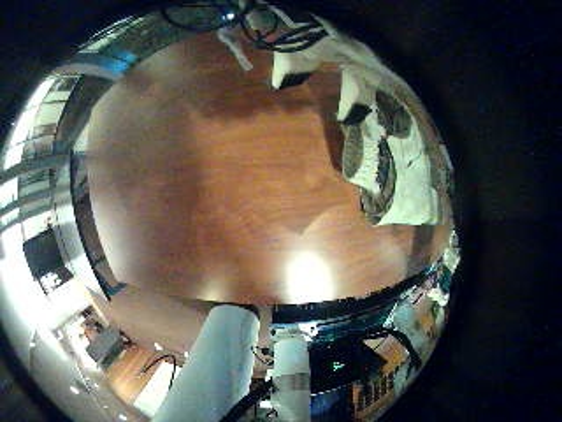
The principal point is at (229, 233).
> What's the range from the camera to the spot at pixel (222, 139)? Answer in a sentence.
The spot at pixel (222, 139) appears at a camera distance of 15.2 cm.
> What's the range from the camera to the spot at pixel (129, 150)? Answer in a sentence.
The spot at pixel (129, 150) appears at a camera distance of 19.1 cm.
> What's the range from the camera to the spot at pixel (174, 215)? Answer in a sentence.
The spot at pixel (174, 215) appears at a camera distance of 20.5 cm.
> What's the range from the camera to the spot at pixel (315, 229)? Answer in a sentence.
The spot at pixel (315, 229) appears at a camera distance of 15.8 cm.
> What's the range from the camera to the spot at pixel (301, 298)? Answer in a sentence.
The spot at pixel (301, 298) appears at a camera distance of 19.4 cm.
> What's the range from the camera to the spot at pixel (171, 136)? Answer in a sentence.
The spot at pixel (171, 136) appears at a camera distance of 16.6 cm.
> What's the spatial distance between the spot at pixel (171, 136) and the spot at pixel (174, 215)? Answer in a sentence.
The spot at pixel (171, 136) and the spot at pixel (174, 215) sit about 12.9 cm from each other.
